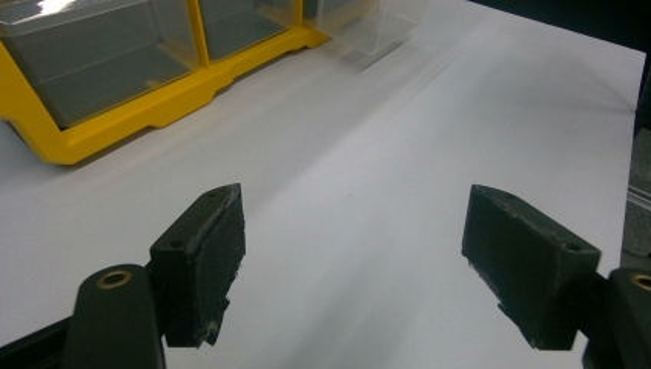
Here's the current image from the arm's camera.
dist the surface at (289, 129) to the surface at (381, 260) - 5.4 inches
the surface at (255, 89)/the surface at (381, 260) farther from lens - the surface at (255, 89)
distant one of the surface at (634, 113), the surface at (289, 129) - the surface at (634, 113)
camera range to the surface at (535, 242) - 2.8 inches
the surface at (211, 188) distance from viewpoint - 9.2 inches
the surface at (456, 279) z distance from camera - 8.0 inches
